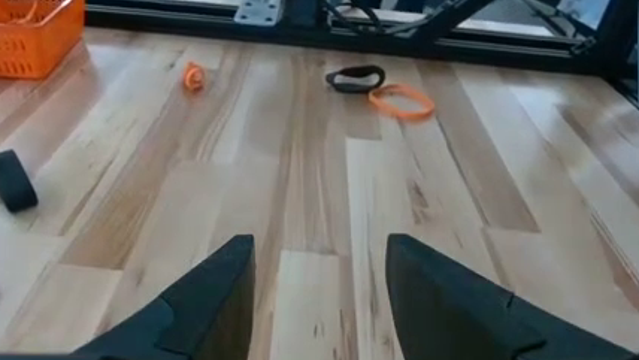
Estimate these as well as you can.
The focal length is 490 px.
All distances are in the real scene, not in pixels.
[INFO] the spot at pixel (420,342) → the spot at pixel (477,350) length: 20 mm
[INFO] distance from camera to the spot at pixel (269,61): 529 mm
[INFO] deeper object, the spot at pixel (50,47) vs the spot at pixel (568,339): the spot at pixel (50,47)
